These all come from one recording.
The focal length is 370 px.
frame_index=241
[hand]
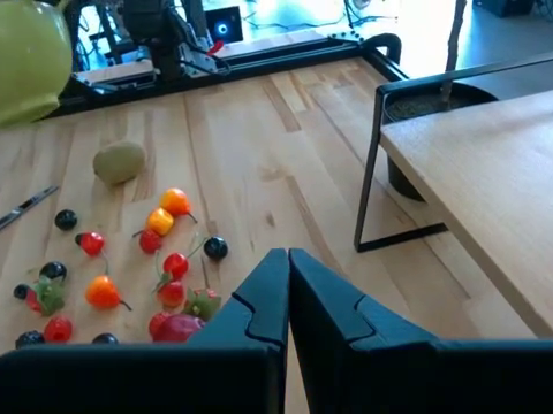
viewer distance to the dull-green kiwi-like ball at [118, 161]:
0.47m.
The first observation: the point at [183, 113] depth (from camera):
0.62m.
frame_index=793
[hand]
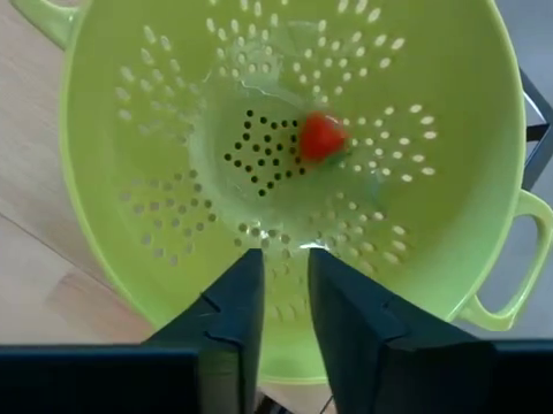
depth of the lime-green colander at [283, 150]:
0.17m.
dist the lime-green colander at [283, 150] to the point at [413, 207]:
0.06m.
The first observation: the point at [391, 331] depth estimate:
0.06m.
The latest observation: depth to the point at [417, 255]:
0.16m.
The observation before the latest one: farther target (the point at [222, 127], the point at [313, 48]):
The point at [313, 48].
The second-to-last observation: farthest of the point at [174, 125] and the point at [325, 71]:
The point at [325, 71].
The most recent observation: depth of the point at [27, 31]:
0.14m.
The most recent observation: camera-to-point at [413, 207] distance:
0.17m.
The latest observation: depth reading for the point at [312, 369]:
0.11m.
